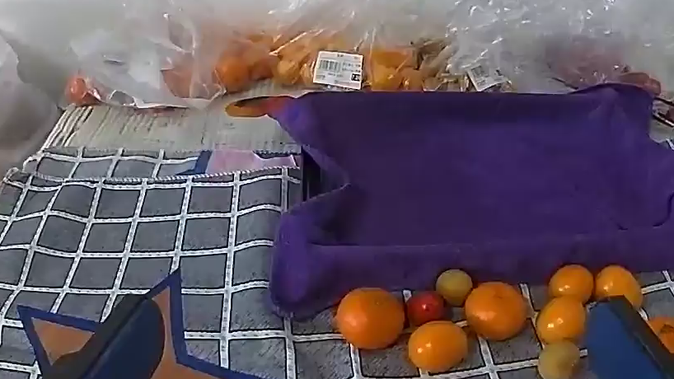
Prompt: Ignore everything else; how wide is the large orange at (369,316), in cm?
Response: 4.2 cm.

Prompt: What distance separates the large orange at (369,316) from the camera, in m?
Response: 0.290 m.

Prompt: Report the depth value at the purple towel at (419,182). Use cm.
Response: 43.1 cm.

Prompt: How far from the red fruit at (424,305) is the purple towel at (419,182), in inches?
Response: 5.5 in.

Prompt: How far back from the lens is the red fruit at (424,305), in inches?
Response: 12.3 in.

